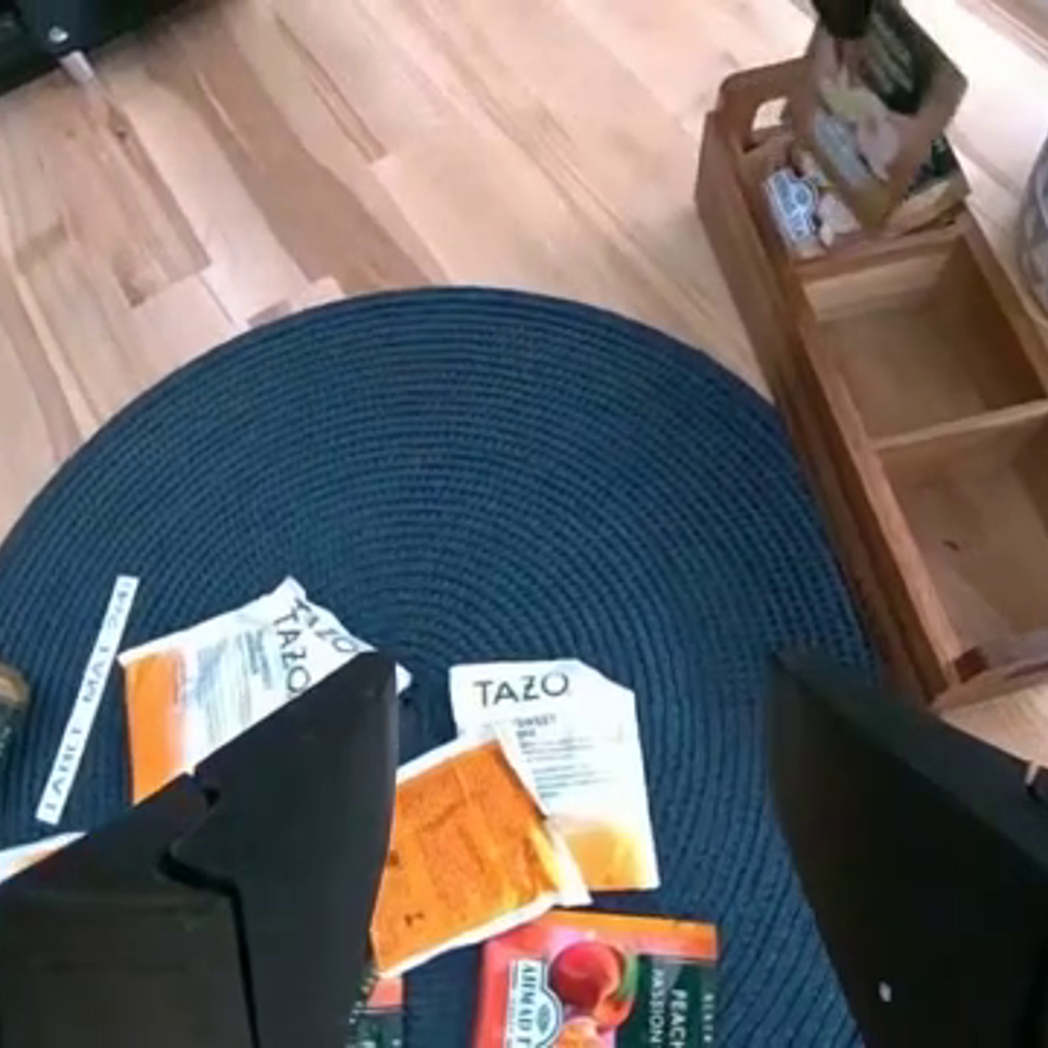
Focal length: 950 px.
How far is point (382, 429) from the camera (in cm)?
39.4
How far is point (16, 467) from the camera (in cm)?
41.0
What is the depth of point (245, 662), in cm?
34.8
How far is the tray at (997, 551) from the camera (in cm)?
32.3
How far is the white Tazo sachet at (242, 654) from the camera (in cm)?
34.7
